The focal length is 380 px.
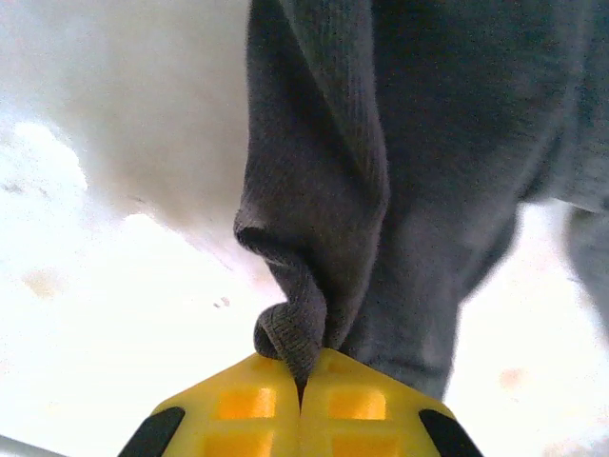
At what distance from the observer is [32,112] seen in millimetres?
84

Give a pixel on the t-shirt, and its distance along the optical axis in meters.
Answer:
[304,343], 0.082 meters

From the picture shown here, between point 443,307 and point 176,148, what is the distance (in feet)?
0.386

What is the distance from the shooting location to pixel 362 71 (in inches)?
3.49

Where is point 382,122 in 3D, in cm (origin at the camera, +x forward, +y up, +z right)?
(11.6, 3.4, 2.6)

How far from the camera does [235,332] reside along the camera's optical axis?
0.447ft

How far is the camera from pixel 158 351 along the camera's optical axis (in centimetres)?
13.0

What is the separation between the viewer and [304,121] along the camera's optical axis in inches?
3.79

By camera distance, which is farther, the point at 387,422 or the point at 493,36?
the point at 493,36

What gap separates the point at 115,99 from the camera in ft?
0.288

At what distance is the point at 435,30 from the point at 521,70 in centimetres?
3.3

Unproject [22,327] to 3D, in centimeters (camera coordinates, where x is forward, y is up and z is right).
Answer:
(11.0, -2.9, -8.2)

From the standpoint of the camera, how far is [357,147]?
9.7cm

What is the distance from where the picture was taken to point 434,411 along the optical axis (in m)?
0.063

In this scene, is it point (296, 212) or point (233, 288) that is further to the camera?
point (233, 288)

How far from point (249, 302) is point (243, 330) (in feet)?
0.044

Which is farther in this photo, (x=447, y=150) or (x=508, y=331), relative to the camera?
(x=508, y=331)

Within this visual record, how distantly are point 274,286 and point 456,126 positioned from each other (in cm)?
8.0
